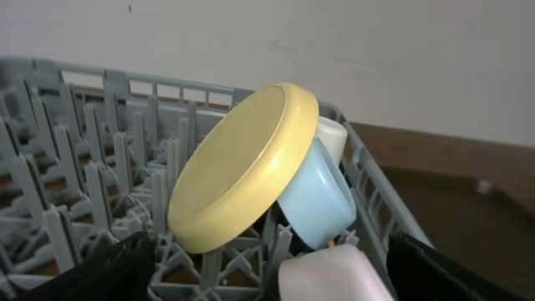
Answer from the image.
> What's the left-right separation from the fingertips to the white cup at pixel (331, 132)?
1) 3.0in to the left 2) 3.0in to the right
2)
> gripper to the yellow plate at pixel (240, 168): go left or go right?
1) left 2) right
1)
> How far to go forward till I'm level with the white cup at pixel (331, 132)?
1) 5.2in 2) 9.5in 3) 17.6in
2)
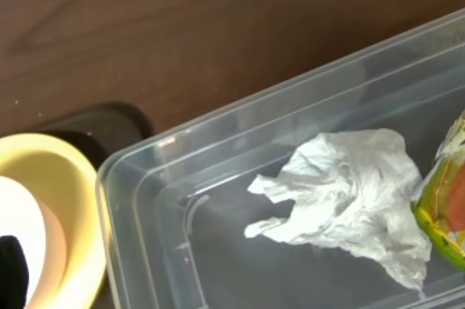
> What's the left-right separation from the fingertips to the yellow plate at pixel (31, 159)?
1) 7.0in to the left 2) 7.0in to the right
1)
> How far to go forward till I'm level with the yellow plate?
1) 37.5in 2) 24.2in 3) 15.6in 4) 10.1in
4)
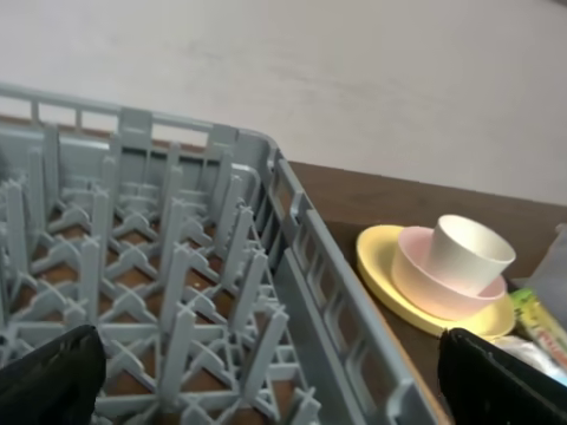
> What's the left-right separation from the fingertips to the white cup?
1) 7.4in to the right 2) 7.4in to the left
1)
> How far to go forward till I'm level with the white cup?
1) 5.0in 2) 9.4in 3) 33.2in 4) 17.6in
2)
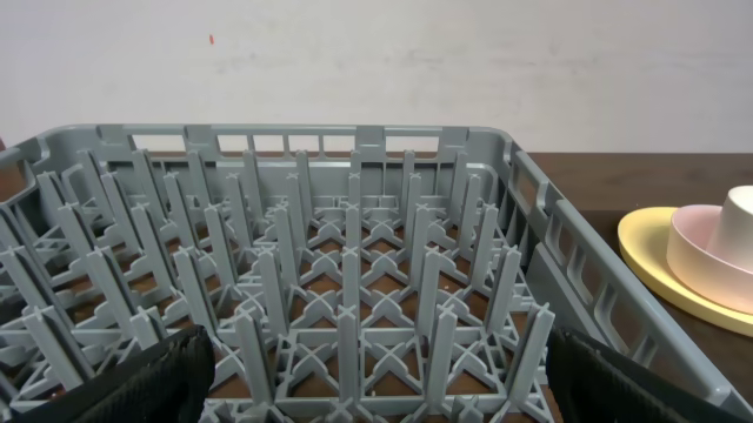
> What's the left-right separation from the fingertips to the white cup?
1) 11.6in to the right 2) 11.6in to the left
1)
> How far to go forward till I'm level with the white cup?
1) 4.1in 2) 15.7in 3) 30.7in 4) 8.0in
4)
